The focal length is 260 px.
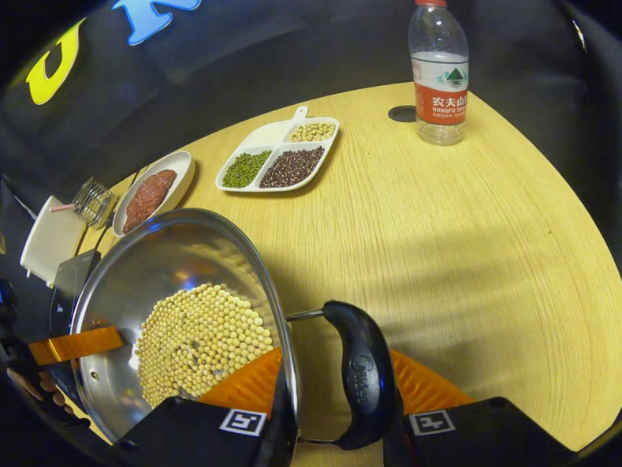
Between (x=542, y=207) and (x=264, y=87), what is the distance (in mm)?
520

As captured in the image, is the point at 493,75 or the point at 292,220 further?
the point at 493,75

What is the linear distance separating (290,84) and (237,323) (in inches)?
19.12

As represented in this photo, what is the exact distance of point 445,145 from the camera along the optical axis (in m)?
0.26

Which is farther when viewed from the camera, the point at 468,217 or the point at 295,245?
the point at 295,245

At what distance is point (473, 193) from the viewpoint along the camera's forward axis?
0.21m

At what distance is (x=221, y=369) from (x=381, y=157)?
0.30 meters

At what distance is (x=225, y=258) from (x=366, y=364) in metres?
0.14

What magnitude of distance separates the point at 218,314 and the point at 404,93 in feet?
1.56

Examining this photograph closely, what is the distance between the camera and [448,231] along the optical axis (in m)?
0.20

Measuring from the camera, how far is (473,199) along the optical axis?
0.20 metres

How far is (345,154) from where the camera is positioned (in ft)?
1.00

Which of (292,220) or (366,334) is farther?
(292,220)

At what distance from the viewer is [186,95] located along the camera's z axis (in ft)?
1.40

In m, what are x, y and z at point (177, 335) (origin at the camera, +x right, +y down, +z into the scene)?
(-0.130, 0.107, 0.199)

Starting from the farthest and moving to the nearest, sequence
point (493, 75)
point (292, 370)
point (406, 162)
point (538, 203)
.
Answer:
point (493, 75) > point (406, 162) > point (538, 203) > point (292, 370)

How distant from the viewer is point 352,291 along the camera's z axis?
0.646 feet

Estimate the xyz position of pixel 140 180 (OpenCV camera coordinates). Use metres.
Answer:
(-0.369, -0.132, 0.443)

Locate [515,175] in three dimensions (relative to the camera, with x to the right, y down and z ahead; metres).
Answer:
(0.220, -0.076, 0.202)

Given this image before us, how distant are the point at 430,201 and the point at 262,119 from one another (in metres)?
0.40

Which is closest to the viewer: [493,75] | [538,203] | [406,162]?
[538,203]

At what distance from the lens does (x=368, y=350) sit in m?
0.10

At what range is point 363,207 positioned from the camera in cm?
24.3
